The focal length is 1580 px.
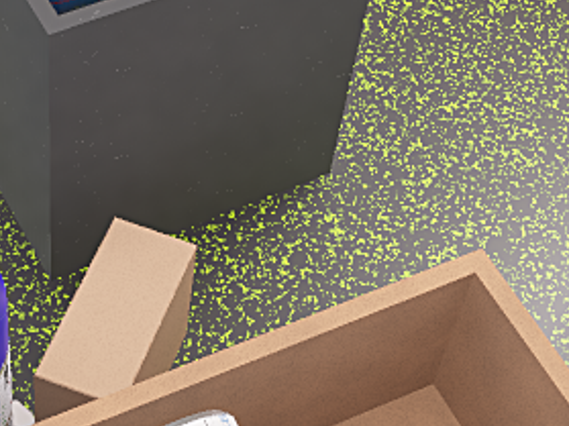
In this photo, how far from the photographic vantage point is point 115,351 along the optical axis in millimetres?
825

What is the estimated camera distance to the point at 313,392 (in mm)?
867

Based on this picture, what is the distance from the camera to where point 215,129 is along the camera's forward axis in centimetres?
92.5

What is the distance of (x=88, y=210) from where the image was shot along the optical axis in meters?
0.92

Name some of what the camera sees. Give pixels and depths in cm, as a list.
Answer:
- box (119, 321): 83.7 cm

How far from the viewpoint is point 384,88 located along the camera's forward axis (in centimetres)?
108.3
